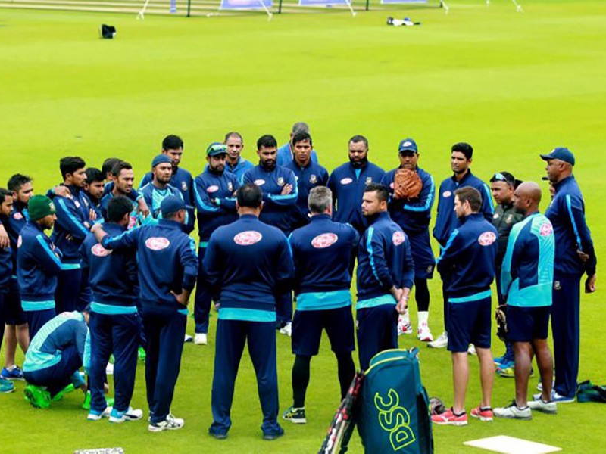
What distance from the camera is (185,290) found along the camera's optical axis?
11.6 metres

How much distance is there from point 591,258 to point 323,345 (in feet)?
11.9

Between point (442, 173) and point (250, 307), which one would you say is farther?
point (442, 173)

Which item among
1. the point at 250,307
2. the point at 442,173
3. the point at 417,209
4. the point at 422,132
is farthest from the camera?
the point at 422,132

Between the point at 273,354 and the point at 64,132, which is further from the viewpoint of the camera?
the point at 64,132

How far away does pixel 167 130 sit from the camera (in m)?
28.4

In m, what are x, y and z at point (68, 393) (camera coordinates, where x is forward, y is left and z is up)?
(12.91, 2.45, -1.73)

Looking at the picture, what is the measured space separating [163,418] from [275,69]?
27.5 metres

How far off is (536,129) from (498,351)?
1532 centimetres

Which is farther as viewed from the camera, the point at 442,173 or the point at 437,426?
the point at 442,173

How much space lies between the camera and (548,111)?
104ft

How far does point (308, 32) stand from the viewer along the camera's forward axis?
1929 inches

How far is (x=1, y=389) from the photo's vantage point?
12.8 meters

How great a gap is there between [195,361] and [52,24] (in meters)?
40.3

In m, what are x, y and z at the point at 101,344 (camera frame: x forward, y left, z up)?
(12.04, 1.96, -1.15)

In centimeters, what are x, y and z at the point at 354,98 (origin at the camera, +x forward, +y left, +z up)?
(3316, -139, 344)

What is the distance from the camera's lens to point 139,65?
3866cm

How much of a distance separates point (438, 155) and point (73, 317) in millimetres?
14641

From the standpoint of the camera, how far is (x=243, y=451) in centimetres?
1101

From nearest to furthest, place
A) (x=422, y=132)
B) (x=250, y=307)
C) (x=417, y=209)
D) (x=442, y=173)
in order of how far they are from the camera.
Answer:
1. (x=250, y=307)
2. (x=417, y=209)
3. (x=442, y=173)
4. (x=422, y=132)

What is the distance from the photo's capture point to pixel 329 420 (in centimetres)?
1213

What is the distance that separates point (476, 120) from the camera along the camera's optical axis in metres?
30.3

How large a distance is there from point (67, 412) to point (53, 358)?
56cm
